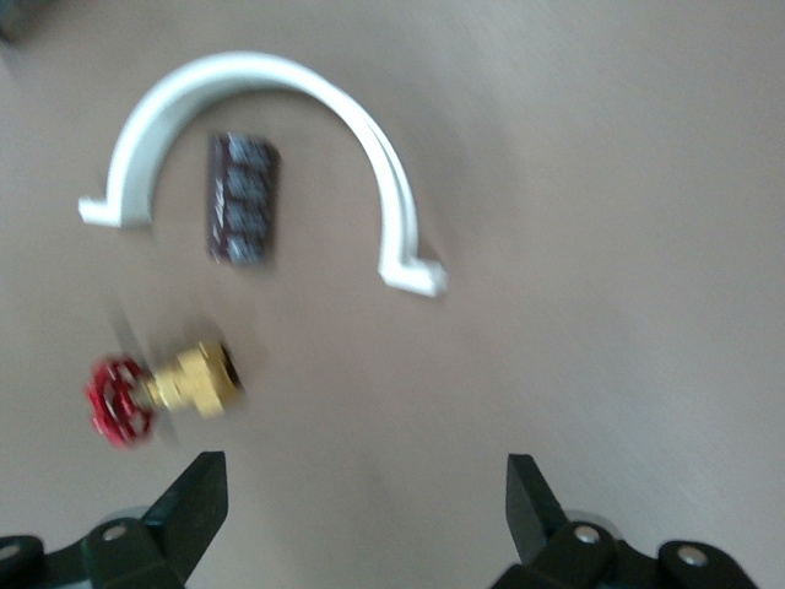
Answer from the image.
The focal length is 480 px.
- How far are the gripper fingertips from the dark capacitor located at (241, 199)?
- 14.6cm.
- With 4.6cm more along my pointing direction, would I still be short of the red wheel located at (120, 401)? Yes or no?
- Yes.
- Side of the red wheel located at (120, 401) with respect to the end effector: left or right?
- Left.
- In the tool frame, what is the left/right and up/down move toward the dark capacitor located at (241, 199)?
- 6.6cm to the left; 10.5cm up.
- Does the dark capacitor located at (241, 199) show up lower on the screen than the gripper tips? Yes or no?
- No.
